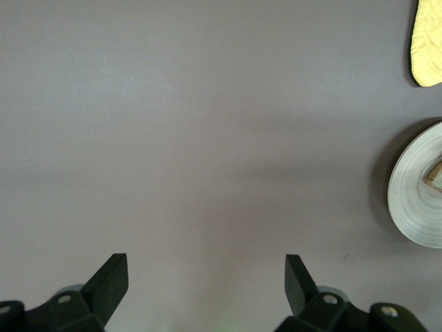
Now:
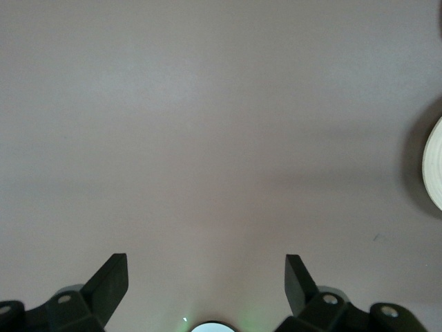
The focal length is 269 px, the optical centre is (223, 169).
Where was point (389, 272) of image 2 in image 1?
[357, 288]
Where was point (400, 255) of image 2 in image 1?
[366, 272]
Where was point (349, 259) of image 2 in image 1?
[322, 278]
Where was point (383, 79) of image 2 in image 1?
[355, 111]
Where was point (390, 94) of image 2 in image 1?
[361, 126]
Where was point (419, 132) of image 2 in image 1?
[385, 161]
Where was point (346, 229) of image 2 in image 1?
[319, 251]
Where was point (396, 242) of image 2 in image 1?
[363, 261]
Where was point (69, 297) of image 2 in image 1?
on the gripper
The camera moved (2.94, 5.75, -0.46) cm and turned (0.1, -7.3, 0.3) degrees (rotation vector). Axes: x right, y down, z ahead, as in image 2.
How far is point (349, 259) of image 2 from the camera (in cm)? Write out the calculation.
Same point in image 1: (322, 278)
Lens distortion: small
With the camera's turn undone = (322, 278) rotated by (-0.1, 7.3, -0.3) degrees = (364, 284)
Shift in y = 284 - 259 = 25 px
Pixels from centre = 284 - 169 = 115 px
Depth = (focal length * move down - pixels from centre * move ahead) / shift = (269 * 5.75 - 115 * (-0.46)) / 25 = (1546.75 - (-52.9)) / 25 = 1599.65 / 25 = 64.0 cm
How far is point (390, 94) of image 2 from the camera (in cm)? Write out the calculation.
Same point in image 1: (361, 126)
Lens distortion: small
With the camera's turn undone = (361, 126) rotated by (-0.1, 7.3, -0.3) degrees = (407, 122)
Shift in y = 122 - 94 = 28 px
Pixels from centre = 122 - 169 = -47 px
Depth = (focal length * move down - pixels from centre * move ahead) / shift = (269 * 5.75 - (-47) * (-0.46)) / 28 = (1546.75 - 21.62) / 28 = 1525.13 / 28 = 54.5 cm
